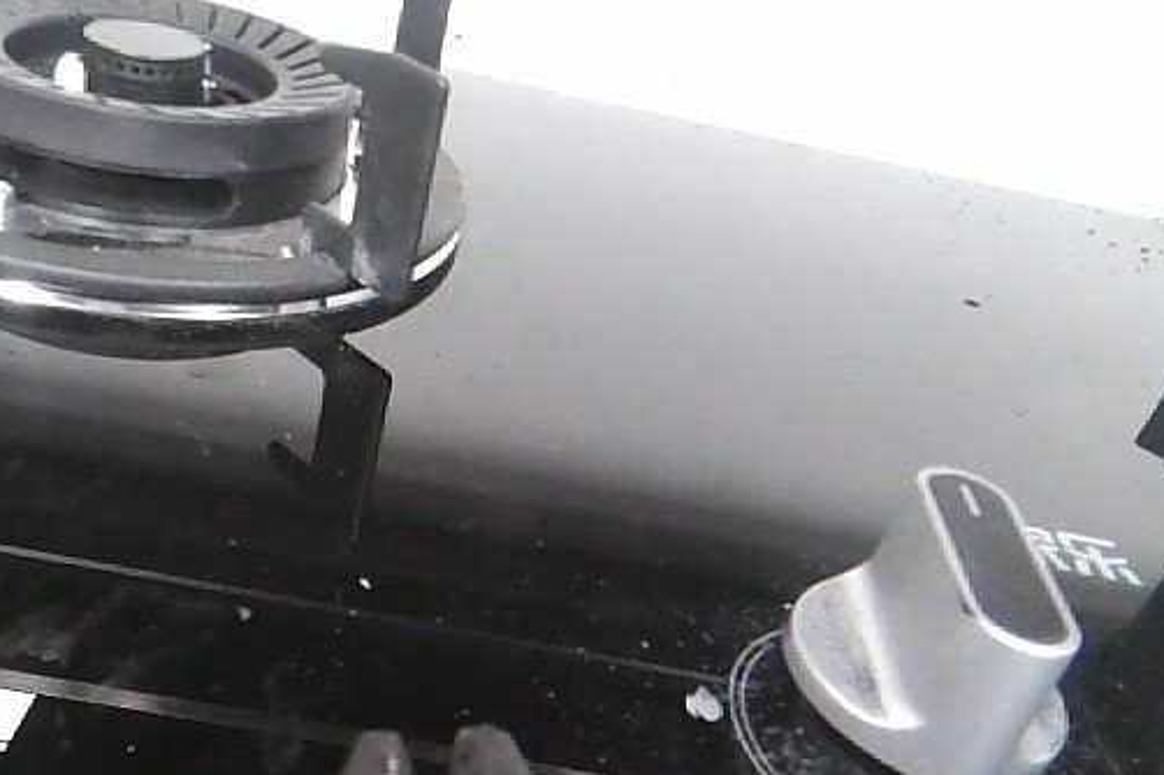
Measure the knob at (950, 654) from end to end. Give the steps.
Real span: about 3.7 cm
Edges: (859, 749), (1041, 560)
Apparent span = sqrt((1041 - 859)^2 + (749 - 560)^2) = 262 px
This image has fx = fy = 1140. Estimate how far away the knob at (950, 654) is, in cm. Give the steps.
Distance from the camera = focal length * real span / apparent span = 1140 * 3.7 / 262 = 16.1 cm
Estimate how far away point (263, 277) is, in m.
0.261
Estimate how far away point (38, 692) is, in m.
0.169
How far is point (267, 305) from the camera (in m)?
0.262
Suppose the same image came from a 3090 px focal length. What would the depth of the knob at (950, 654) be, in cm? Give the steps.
Distance from the camera = focal length * real span / apparent span = 3090 * 3.7 / 262 = 43.6 cm
